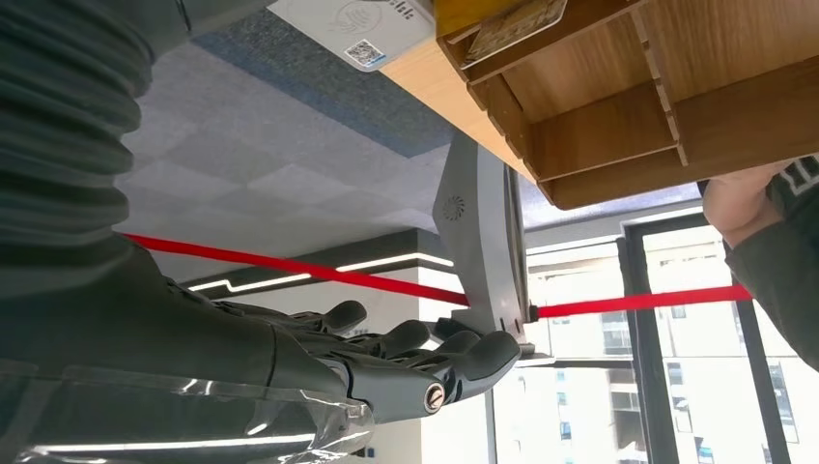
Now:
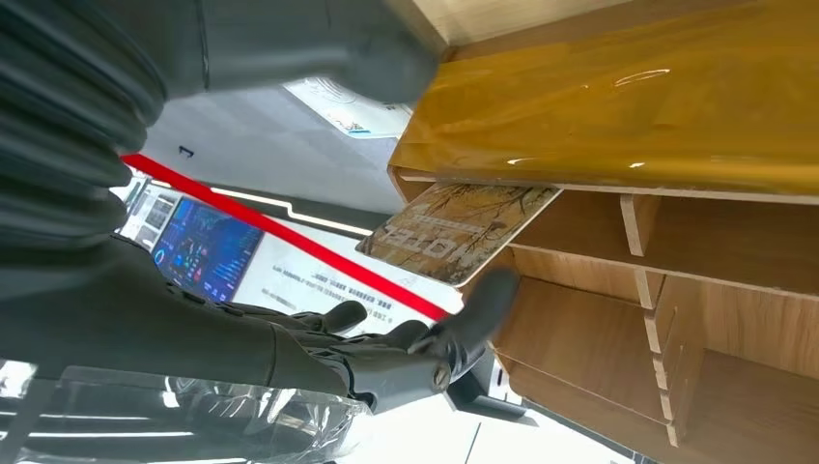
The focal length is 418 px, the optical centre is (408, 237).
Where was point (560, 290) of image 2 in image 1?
[565, 117]
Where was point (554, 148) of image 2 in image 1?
out of view
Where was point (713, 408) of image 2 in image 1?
[696, 131]
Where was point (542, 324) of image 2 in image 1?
[564, 143]
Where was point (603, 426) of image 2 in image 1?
[635, 187]
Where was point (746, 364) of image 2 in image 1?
[702, 97]
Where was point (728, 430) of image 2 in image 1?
[711, 137]
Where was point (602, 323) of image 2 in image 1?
[604, 118]
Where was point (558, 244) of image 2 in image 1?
[577, 27]
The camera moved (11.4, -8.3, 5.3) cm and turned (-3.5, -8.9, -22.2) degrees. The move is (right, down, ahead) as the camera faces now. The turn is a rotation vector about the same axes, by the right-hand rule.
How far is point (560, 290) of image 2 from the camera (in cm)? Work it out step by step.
In image 1: (565, 117)
Lens distortion: small
With the camera's turn undone = (565, 117) rotated by (3.5, 8.9, 22.2) degrees = (690, 167)
Shift in x = 690 - 560 = 130 px
Pixels from centre = 690 - 408 = 282 px
Depth = (focal length * move right - pixels from centre * move ahead) / shift = (418 * 11.4 - 282 * 5.3) / 130 = (4765.2 - 1494.6) / 130 = 3270.6 / 130 = 25.2 cm
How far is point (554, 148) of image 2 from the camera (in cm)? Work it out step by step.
In image 1: out of view, so can't triangulate
Depth ≈ 13.5 cm
